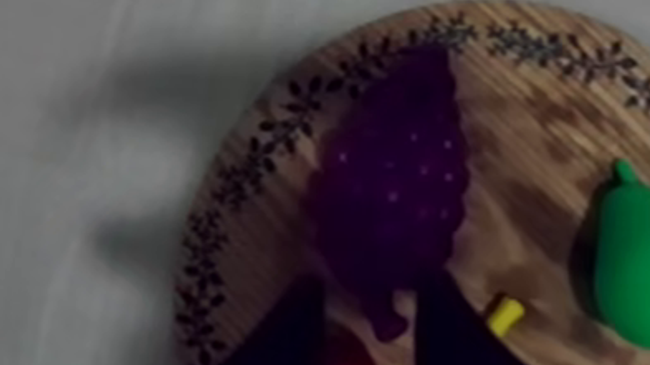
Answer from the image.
I'd like the distance from the camera to the grapes. Report lengths in cm. 25
What would you say the width of the grapes is in cm? 6
How long is the grapes, as best you can tell in cm? 10
